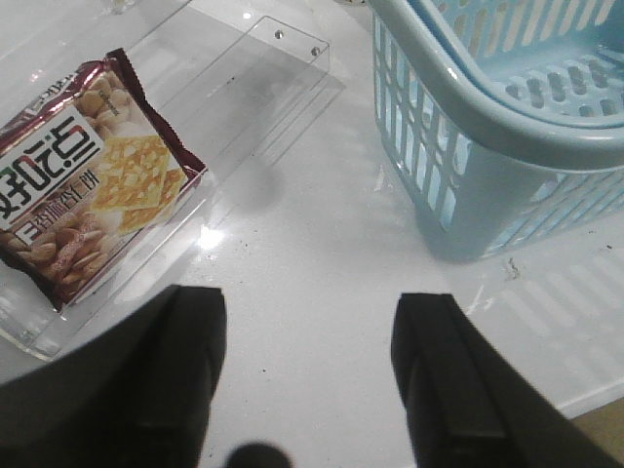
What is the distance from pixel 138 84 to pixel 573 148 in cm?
27.0

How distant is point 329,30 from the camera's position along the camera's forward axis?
50.7cm

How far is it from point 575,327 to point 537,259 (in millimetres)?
53

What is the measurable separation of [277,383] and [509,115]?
0.744 feet

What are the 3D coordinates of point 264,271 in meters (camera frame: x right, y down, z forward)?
(-0.037, 0.046, 0.368)

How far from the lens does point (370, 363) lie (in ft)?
1.08

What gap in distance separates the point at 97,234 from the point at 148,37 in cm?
27.3

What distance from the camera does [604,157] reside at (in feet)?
0.64

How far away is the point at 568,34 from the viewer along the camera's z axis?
446mm

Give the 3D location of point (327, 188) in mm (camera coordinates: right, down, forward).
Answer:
(12, -20, 405)

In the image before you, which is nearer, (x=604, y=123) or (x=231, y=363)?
(x=604, y=123)

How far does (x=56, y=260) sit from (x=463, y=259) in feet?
0.94

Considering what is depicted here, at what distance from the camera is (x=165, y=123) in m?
0.36

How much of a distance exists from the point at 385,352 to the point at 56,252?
230 millimetres

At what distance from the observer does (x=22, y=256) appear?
0.991ft

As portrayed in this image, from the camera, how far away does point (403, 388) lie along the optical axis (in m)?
0.10

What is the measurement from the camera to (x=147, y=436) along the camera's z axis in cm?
7.4

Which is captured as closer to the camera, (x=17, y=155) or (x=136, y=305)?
(x=17, y=155)

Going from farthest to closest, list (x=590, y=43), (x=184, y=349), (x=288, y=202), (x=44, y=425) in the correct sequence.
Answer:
(x=590, y=43)
(x=288, y=202)
(x=184, y=349)
(x=44, y=425)

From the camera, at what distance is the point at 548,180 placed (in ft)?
0.81

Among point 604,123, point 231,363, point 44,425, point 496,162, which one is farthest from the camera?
point 231,363

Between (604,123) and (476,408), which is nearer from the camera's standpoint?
(476,408)

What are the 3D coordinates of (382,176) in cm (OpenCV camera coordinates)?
(6.0, -3.0, 40.8)
